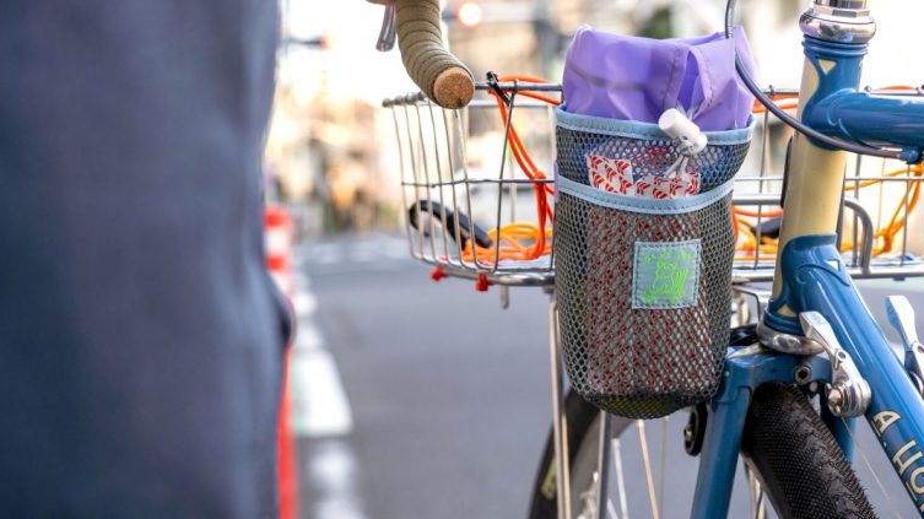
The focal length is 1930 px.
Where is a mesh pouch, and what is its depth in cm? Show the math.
Position in the image: (643, 264)
Opposite edges: (633, 122), (648, 416)
Size in the image = sqrt((648 - 633)^2 + (416 - 122)^2) = 294 px
True size ≈ 16.0 cm
Depth = focal length * true size / size in the image = 1930 * 16.0 / 294 = 105.0 cm
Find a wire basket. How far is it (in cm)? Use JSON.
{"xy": [515, 193], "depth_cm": 124.6}
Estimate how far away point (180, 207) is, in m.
0.736
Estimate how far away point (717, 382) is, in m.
1.076
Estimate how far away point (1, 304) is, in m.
0.718
